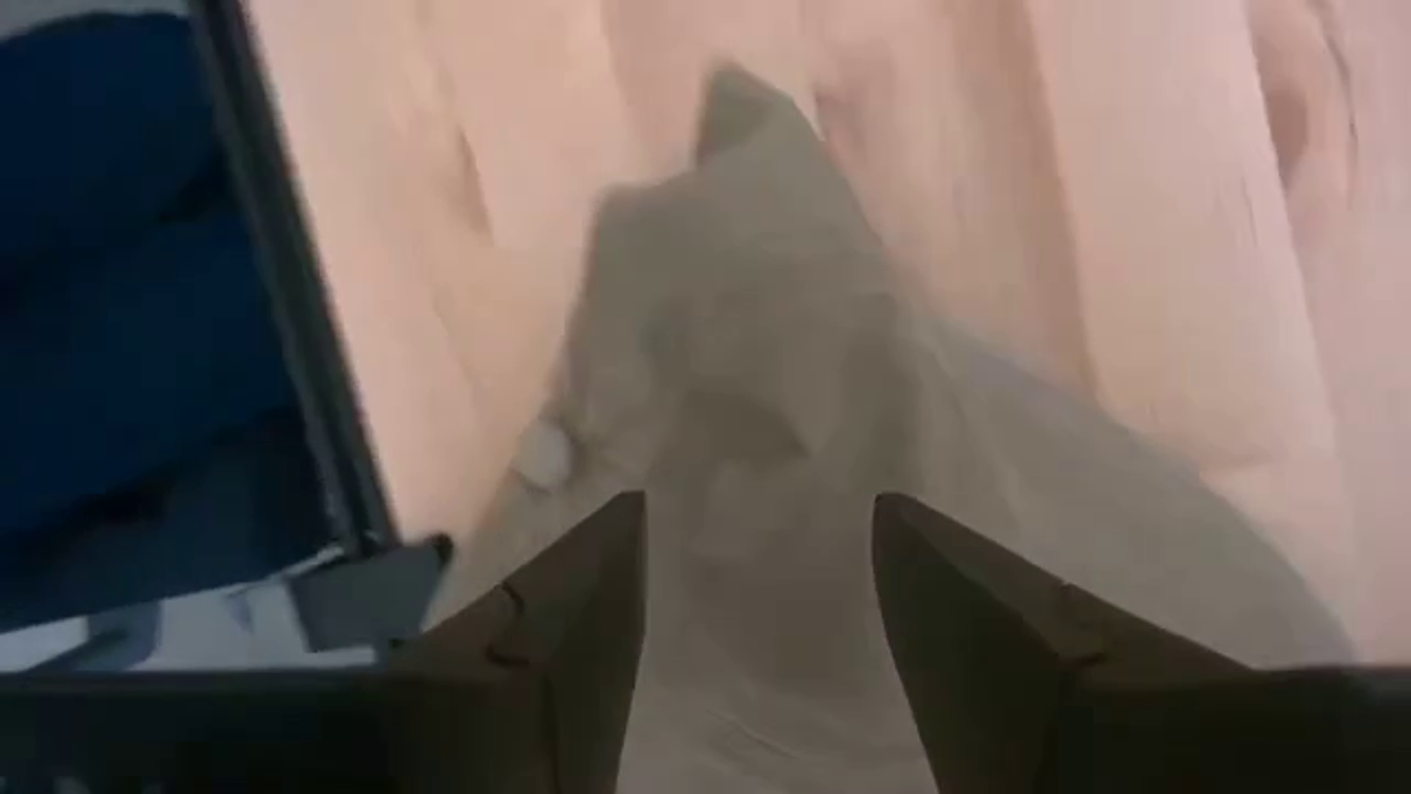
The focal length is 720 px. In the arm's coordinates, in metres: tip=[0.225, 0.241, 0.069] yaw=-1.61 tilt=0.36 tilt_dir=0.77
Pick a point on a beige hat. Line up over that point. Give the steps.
Beige hat: pixel (770, 420)
Where the gripper would land: (827, 432)
Error right in the image: about -0.015 m
Error up in the image: about 0.003 m
Image right, in the arm's axes = (cos(yaw), sin(yaw)) = (cos(-1.61), sin(-1.61)) = (-0.039, -0.999)
Image up, in the arm's axes = (-sin(yaw), cos(yaw)) = (0.999, -0.039)
Move = error right * image right + error up * image up = -0.015 * (-0.039, -0.999) + 0.003 * (0.999, -0.039) = (0.004, 0.015) m
New position = tip + move = (0.225, 0.241) + (0.004, 0.015) = (0.229, 0.256) m
Distance to move = sqrt(0.004^2 + 0.015^2) = 0.016 m
Lined up before moving (within 0.02 m)? 0.016 < 0.02, so yes
